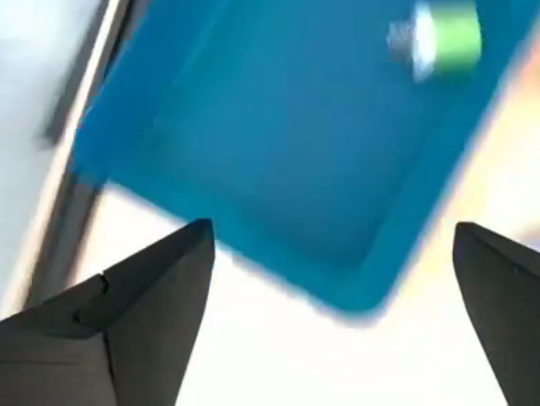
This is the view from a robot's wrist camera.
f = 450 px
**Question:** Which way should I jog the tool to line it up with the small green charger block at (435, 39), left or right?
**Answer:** right

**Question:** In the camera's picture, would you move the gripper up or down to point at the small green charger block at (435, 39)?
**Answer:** up

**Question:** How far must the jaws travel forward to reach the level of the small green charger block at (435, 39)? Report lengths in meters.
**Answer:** 0.19

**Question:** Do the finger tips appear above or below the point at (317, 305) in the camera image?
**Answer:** above

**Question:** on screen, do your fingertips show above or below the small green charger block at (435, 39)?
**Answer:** below

